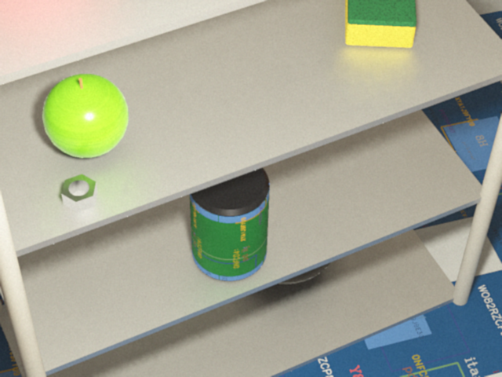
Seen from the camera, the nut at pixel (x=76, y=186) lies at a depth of 0.92 m.
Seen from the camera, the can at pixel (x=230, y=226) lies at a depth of 1.02 m.
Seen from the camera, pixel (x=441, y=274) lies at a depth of 1.33 m.
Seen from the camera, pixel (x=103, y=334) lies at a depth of 1.05 m.
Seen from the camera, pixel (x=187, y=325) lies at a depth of 1.28 m.
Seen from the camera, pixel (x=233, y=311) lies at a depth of 1.29 m.
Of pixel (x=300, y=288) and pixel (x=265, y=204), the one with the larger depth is pixel (x=300, y=288).
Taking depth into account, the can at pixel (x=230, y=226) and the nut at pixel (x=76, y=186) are 0.17 m apart.
